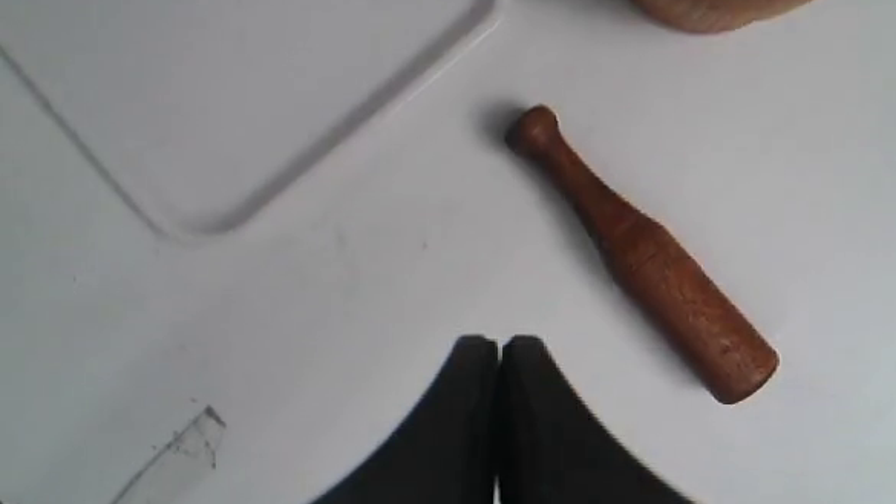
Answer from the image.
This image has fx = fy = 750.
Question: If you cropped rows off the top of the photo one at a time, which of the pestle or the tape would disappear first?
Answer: the pestle

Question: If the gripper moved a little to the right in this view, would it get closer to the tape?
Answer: no

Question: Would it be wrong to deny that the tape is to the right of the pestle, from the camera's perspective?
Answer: no

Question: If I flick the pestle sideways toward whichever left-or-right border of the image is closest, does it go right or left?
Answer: right

